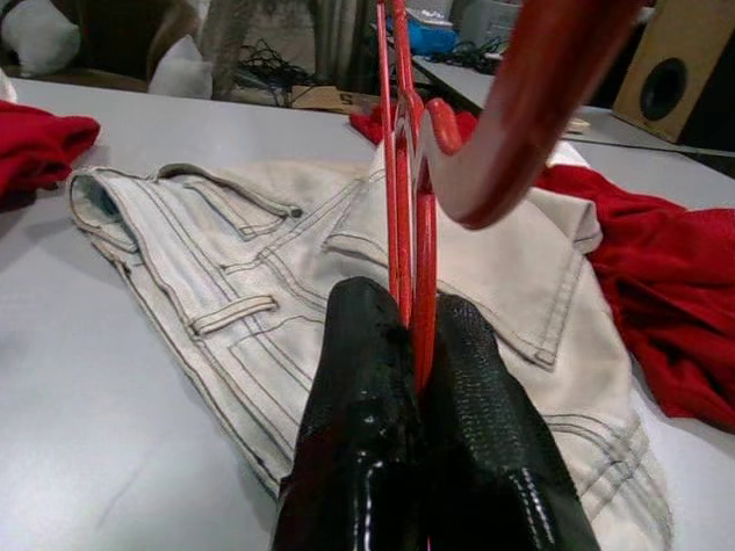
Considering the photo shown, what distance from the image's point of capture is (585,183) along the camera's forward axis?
0.433m

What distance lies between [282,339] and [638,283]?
22.6 cm

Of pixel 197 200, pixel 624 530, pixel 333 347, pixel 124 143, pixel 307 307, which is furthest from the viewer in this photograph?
pixel 124 143

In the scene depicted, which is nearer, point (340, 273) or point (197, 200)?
point (340, 273)

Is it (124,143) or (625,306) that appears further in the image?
(124,143)

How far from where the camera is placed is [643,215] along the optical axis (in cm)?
34.5

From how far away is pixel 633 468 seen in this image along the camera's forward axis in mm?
178

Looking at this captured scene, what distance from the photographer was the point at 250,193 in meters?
0.344

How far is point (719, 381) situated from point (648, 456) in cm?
11.5

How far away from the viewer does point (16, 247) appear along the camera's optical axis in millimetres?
292

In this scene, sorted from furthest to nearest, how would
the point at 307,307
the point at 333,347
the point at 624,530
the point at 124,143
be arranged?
the point at 124,143
the point at 307,307
the point at 624,530
the point at 333,347

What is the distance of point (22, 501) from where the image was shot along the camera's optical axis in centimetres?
16.7

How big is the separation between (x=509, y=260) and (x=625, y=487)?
4.82 inches

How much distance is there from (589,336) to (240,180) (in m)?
0.263

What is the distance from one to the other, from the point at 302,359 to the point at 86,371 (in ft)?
0.329

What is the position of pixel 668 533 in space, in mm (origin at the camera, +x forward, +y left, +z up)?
(169, -109, -93)

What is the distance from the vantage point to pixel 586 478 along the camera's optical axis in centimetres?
16.9

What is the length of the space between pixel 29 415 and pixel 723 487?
12.42 inches

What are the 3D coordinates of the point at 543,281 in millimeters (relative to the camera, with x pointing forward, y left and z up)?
(247, -93, -3)

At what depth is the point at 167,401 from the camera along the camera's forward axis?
0.690ft

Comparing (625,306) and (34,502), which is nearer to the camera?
(34,502)

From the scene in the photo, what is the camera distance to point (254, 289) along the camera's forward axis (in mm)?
273

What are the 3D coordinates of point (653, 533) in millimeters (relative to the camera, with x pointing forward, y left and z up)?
(165, -101, -91)
